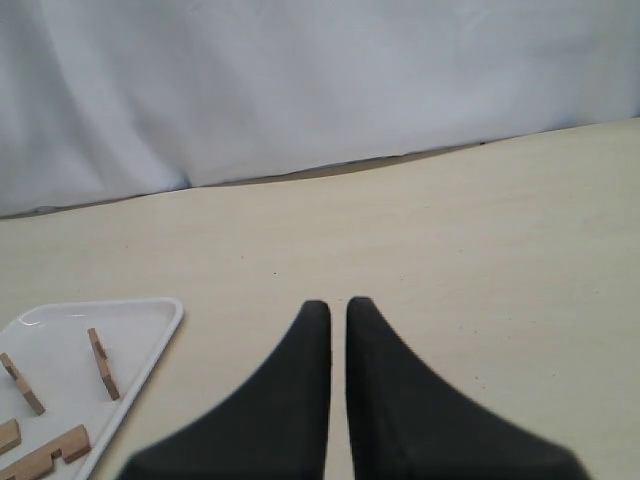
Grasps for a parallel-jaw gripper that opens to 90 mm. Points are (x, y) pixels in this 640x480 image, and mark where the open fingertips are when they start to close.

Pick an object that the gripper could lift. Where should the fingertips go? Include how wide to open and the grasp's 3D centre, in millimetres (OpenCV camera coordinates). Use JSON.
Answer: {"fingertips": [[87, 375], [121, 358]], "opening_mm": 29, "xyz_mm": [-185, 127, 429]}

